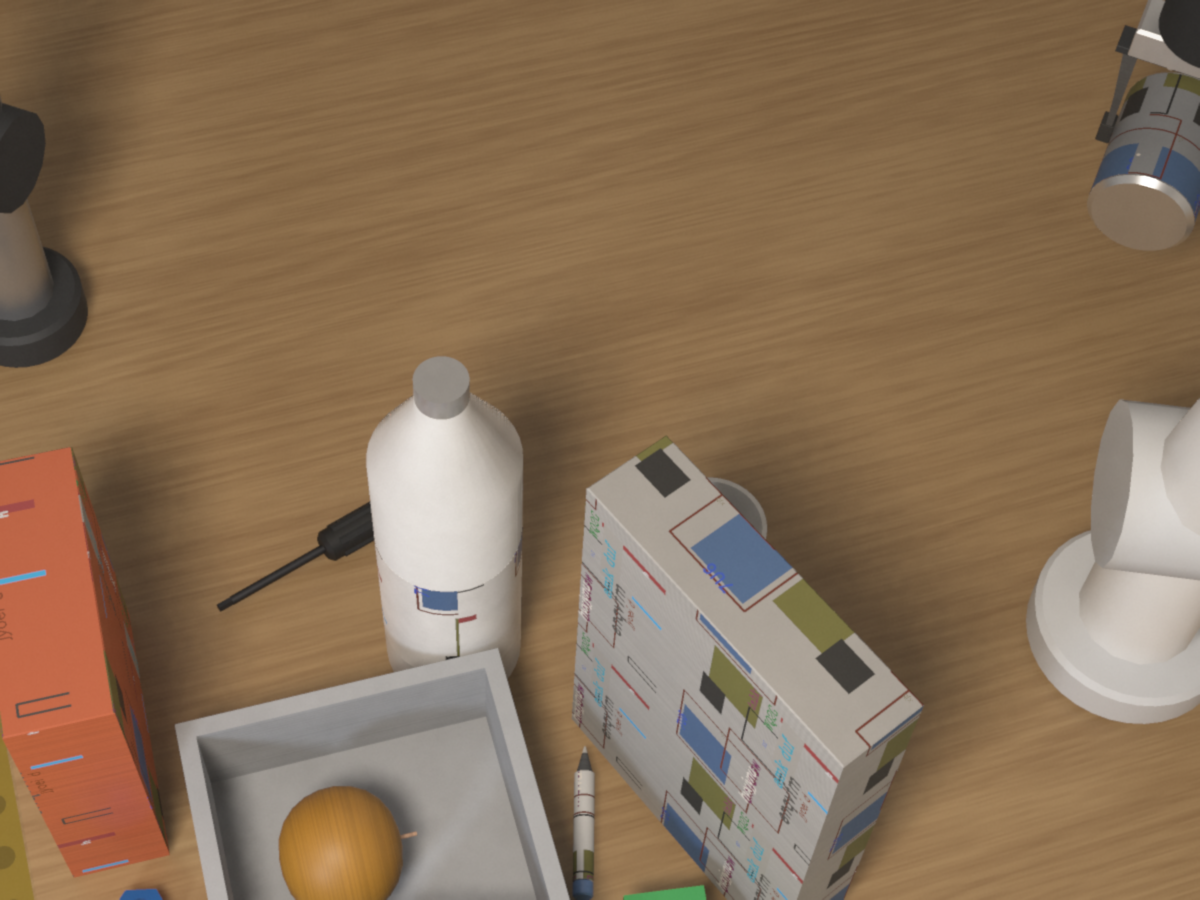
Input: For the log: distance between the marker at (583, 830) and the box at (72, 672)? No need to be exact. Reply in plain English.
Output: Approximately 1 ft.
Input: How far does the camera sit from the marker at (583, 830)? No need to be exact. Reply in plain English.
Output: 4 ft, roughly.
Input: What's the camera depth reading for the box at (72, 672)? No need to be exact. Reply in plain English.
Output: Roughly 4 ft.
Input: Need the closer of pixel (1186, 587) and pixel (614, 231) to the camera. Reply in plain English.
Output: Closer: pixel (1186, 587)
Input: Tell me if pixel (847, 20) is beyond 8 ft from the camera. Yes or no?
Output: no
